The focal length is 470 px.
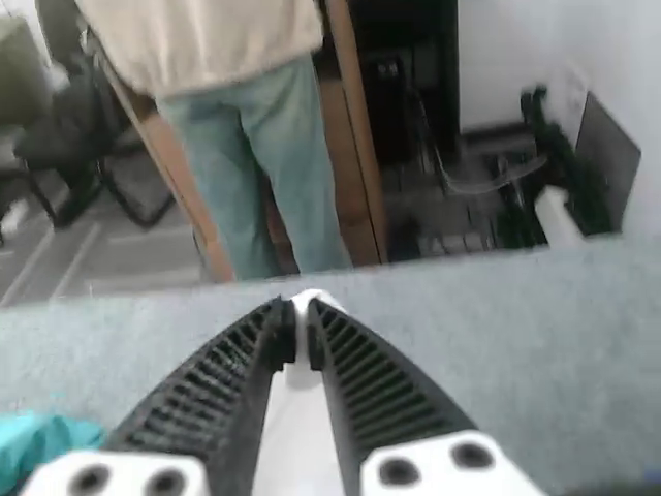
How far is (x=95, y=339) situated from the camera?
1.647 feet

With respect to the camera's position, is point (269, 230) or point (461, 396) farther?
point (269, 230)

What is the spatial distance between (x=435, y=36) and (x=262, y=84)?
0.76 m

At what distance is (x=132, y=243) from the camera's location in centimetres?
173.2

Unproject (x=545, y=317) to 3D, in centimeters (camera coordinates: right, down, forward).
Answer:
(18.7, 6.4, 39.9)

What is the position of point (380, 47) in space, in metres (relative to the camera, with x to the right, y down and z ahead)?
(0.158, -0.552, 1.334)

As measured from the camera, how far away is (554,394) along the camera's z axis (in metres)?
0.35

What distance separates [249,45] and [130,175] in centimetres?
148.8

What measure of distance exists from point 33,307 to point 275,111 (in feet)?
1.54

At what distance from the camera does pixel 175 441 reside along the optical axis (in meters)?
0.08

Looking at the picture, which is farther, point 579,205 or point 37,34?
point 37,34

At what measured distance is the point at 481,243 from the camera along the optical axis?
4.403 ft

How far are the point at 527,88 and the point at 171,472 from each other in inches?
61.17

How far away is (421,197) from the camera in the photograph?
1533mm

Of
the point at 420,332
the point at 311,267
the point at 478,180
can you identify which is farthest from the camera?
the point at 478,180

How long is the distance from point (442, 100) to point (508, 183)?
1.068 ft

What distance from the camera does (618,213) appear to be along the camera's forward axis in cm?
102.9

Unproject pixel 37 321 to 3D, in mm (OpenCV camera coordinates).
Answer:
(-330, 92, 542)

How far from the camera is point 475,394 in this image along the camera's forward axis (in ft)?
1.20

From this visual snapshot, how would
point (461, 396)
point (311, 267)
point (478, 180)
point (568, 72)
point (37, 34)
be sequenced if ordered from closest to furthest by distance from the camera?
1. point (461, 396)
2. point (311, 267)
3. point (568, 72)
4. point (478, 180)
5. point (37, 34)

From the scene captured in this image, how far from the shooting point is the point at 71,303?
55.0 centimetres

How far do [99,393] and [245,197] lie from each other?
1.864 feet

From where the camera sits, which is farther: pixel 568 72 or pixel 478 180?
pixel 478 180
